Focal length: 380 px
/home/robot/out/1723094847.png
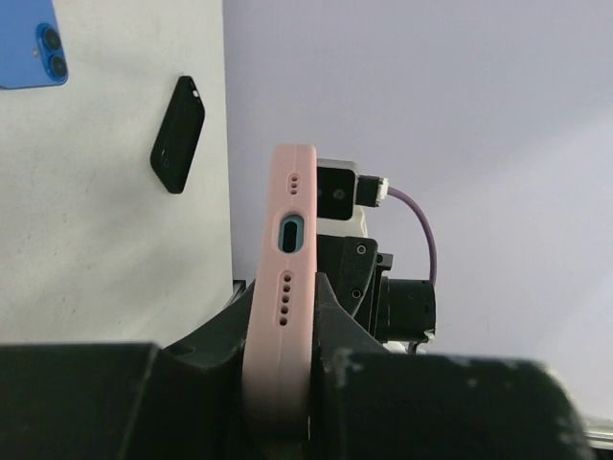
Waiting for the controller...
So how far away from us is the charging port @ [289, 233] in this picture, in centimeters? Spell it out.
ten centimetres
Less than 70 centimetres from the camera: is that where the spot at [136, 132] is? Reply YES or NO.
YES
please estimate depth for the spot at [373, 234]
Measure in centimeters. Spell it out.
seventy-eight centimetres
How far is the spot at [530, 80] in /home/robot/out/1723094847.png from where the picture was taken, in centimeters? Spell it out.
sixty-five centimetres
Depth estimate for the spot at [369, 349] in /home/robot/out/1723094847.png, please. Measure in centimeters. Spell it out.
eight centimetres
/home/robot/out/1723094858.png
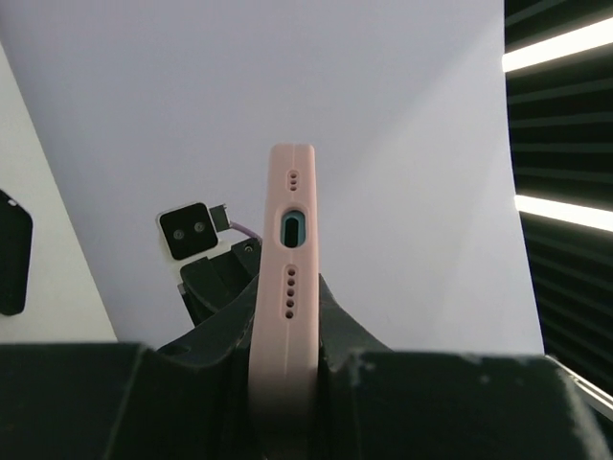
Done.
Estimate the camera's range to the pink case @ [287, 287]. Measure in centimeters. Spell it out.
nine centimetres
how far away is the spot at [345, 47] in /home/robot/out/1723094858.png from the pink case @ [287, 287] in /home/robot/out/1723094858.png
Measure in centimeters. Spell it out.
seventy-four centimetres
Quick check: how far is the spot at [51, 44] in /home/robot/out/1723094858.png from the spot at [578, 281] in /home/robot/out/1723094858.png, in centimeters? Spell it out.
two hundred sixty-three centimetres
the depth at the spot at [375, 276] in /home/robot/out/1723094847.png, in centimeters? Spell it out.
twenty-seven centimetres
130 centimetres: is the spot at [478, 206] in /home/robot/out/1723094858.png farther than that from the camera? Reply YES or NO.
NO
